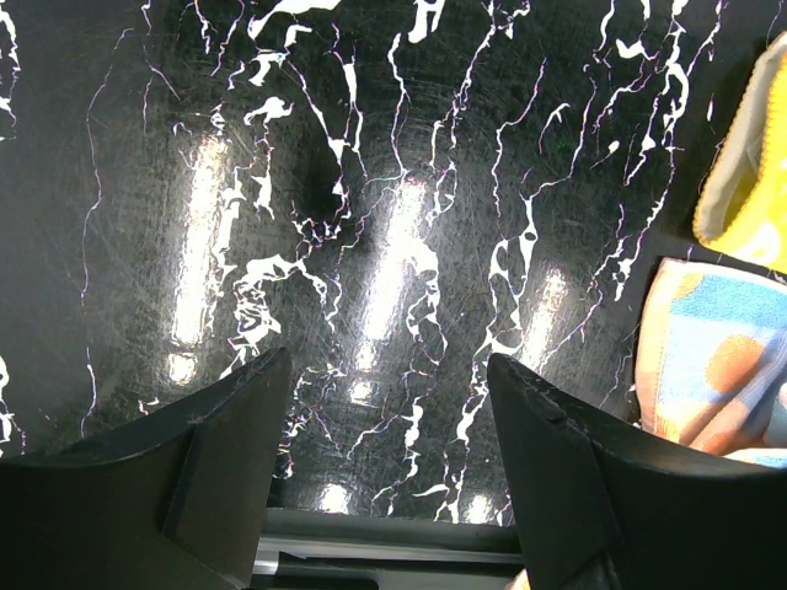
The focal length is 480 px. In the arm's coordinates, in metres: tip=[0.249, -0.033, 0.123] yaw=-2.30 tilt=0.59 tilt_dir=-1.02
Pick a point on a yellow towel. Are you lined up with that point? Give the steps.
Yellow towel: pixel (742, 209)
Going straight down, the gripper lands at: (350, 271)
Gap right in the image ≈ 0.213 m
Gap up in the image ≈ 0.035 m
Image right, in the arm's axes = (cos(yaw), sin(yaw)) = (cos(-2.30), sin(-2.30)) = (-0.666, -0.746)
Image up, in the arm's axes = (-sin(yaw), cos(yaw)) = (0.746, -0.666)
Move = gap right × image right + gap up × image up = 0.213 × (-0.666, -0.746) + 0.035 × (0.746, -0.666) = (-0.116, -0.182) m
Goal = tip + move = (0.249, -0.033) + (-0.116, -0.182) = (0.133, -0.215) m
Distance to move = √((-0.116)² + (-0.182)²) = 0.216 m
Lined up (within 0.02 m)? 0.216 ≥ 0.02, so no
